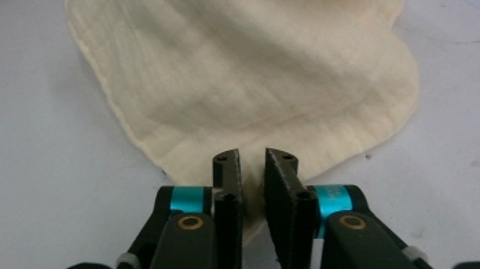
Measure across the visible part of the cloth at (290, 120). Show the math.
Physical size ≈ 12.0 cm
Edge pixels: (118, 120), (407, 120)
Apparent size = 407 - 118 = 289 px
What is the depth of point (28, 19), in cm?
18.2
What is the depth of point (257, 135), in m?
0.102
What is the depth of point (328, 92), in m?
0.108
